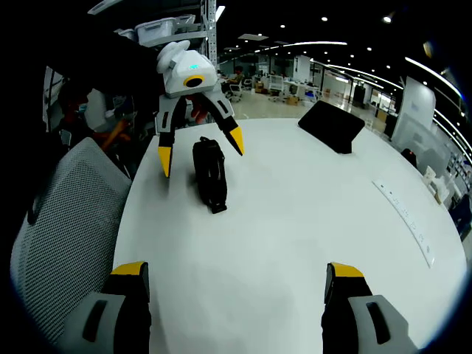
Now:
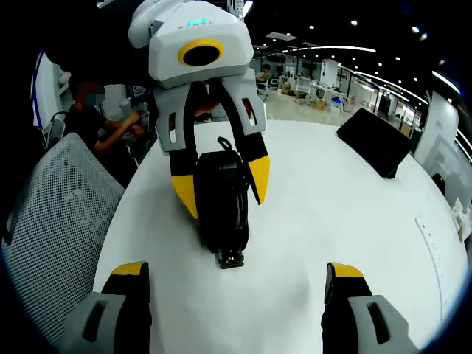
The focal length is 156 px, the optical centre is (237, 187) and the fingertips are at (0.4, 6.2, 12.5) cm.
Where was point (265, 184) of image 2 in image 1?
[240, 146]
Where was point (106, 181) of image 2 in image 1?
[117, 179]
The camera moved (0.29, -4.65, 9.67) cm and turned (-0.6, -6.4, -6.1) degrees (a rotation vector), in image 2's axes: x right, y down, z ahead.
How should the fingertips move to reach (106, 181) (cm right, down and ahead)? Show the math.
Match in image 1: (117, 179)
Lens distortion: too large to triangulate
Depth by eye ~ 20.9 cm
Right of the camera ~ -23.6 cm
Down from the camera ~ -1.0 cm
Offset = (right, down, depth) - fingertips = (-23.6, -1.0, 20.9) - (0.4, 6.2, 12.5) = (-24.0, -7.2, 8.4) cm
If I closed now, would that point be between the fingertips? no
